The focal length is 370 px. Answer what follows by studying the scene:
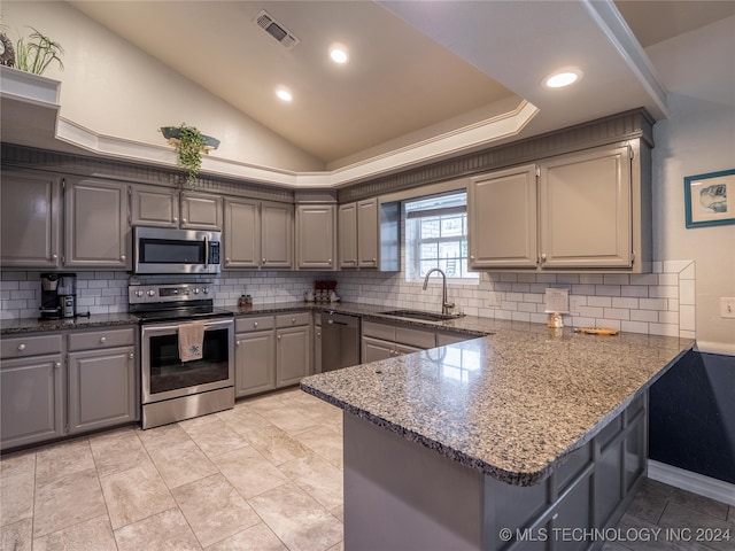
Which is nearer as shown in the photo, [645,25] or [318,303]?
[645,25]

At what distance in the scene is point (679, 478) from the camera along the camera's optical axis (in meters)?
2.24

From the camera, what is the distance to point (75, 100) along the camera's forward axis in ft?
10.6

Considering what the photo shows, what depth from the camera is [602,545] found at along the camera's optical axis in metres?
1.74

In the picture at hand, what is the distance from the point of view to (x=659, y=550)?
1.74 metres

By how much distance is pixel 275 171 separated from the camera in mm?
4066

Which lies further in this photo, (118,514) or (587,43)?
(118,514)

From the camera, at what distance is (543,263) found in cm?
256

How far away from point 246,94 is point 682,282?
415 centimetres

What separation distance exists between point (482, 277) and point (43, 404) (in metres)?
3.59

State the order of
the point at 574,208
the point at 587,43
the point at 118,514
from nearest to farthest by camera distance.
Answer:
the point at 587,43 < the point at 118,514 < the point at 574,208

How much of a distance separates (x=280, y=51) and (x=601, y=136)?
2.63 meters

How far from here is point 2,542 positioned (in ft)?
5.83

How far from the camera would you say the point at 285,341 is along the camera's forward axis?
12.9 ft

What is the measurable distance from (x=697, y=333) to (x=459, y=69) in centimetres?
242

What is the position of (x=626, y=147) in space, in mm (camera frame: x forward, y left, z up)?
(2193, -1556, 769)

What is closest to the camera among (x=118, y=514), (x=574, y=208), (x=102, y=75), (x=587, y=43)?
(x=587, y=43)

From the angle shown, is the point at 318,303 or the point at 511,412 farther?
the point at 318,303

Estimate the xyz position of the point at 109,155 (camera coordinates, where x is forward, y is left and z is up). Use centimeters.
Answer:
(305, 215, 100)

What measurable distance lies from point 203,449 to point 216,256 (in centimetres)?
182

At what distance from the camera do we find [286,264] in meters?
4.29

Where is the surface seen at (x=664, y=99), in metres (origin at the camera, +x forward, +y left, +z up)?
(2.24, -1.82, 1.08)

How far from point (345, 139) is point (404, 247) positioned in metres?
1.45
